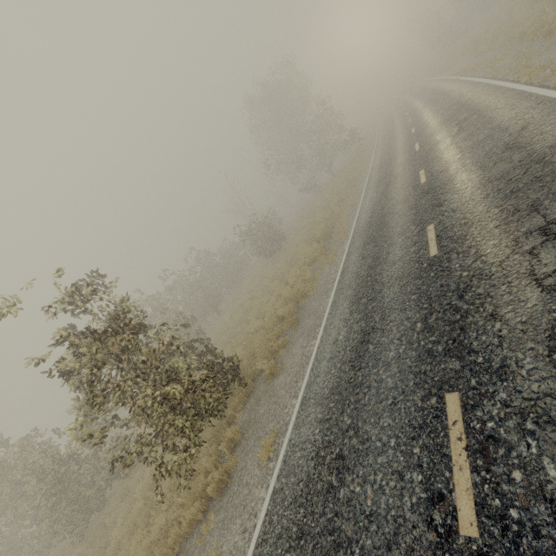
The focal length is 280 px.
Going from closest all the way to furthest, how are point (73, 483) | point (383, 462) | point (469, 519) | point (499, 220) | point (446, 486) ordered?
point (469, 519), point (446, 486), point (383, 462), point (499, 220), point (73, 483)

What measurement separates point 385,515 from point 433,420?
4.12 feet

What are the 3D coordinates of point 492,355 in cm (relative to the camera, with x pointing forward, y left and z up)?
(363, -280, -102)

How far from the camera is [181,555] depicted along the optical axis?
240 inches

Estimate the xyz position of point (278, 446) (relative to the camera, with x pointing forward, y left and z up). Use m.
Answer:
(6.21, -0.01, -3.76)

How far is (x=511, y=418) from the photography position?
2992 millimetres

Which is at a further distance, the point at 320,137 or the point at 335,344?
the point at 320,137

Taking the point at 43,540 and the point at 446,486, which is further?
the point at 43,540

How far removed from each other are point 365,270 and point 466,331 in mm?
4574

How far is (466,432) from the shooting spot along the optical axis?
323cm

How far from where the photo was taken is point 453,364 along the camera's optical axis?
3.97 meters

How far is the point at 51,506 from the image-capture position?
11289 millimetres

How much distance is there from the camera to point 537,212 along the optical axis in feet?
15.8

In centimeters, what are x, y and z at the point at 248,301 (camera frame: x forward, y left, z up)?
(2144, 231, -184)

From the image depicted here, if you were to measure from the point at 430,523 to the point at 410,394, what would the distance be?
5.13 feet

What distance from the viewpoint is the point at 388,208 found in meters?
11.0

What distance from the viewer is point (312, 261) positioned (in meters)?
15.3

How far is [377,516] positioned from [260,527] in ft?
8.30

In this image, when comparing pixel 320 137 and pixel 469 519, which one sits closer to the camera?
pixel 469 519

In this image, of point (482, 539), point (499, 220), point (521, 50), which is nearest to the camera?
point (482, 539)

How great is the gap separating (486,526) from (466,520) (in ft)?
0.57

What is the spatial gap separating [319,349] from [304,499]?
3583mm
